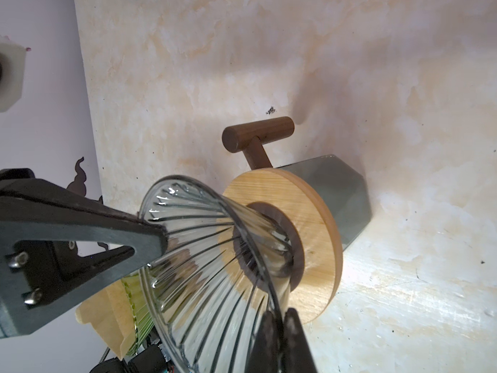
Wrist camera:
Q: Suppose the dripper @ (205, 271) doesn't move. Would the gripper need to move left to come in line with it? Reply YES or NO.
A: YES.
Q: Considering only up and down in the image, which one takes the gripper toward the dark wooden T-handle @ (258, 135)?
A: Up.
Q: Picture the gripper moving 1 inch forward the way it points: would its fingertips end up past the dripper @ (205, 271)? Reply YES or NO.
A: NO.
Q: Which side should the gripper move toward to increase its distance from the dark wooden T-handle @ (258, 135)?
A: Right.
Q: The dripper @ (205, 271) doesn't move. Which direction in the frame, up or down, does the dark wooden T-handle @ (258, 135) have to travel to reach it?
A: Down.
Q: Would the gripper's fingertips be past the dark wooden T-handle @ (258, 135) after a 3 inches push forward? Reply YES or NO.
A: NO.
